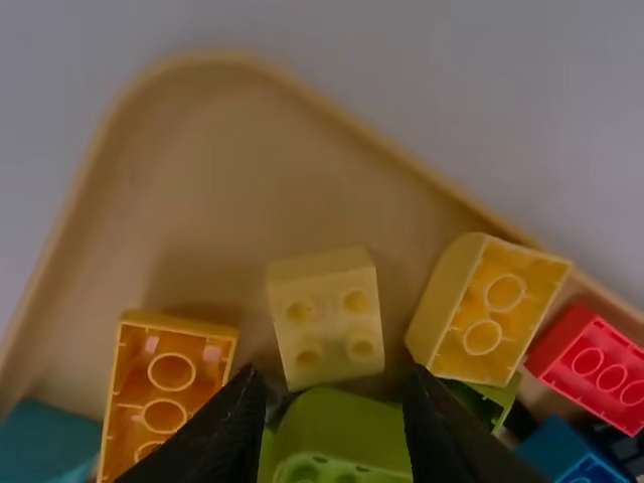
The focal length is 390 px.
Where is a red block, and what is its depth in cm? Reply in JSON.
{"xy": [585, 359], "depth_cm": 15.2}
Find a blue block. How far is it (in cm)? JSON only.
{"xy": [555, 450], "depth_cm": 15.6}
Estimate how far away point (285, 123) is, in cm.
11.6
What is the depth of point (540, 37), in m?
0.120
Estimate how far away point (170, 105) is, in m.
0.110
